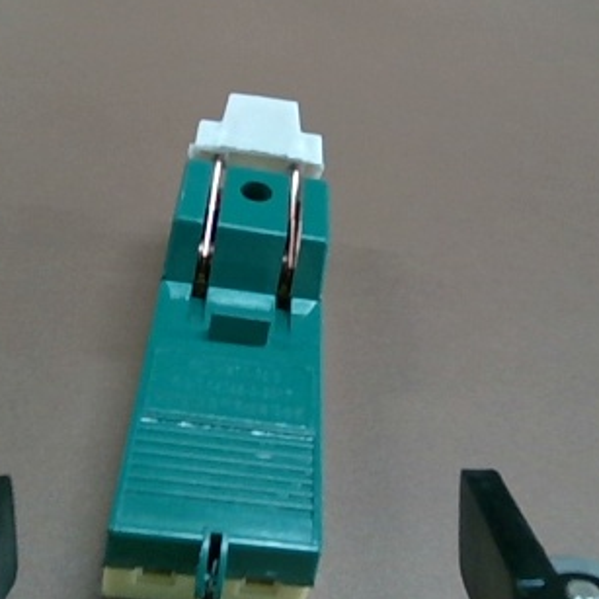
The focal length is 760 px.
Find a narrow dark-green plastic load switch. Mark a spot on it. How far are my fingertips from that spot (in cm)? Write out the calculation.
Where the fingertips would meet: pixel (241, 489), depth ≈ 16.4 cm
Narrow dark-green plastic load switch: pixel (215, 521), depth ≈ 14.6 cm
Forward = object depth − fingertip depth = 14.6 − 16.4 = -1.8 cm
Right of the fingertips ≈ -0.4 cm
Down from the fingertips ≈ -0.1 cm
Distance = √(forward² + right² + down²) = √((-1.8)² + (-0.4)² + (-0.1)²) = 1.8 cm
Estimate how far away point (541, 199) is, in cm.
30.6
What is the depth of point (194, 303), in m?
0.188
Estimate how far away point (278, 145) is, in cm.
21.6
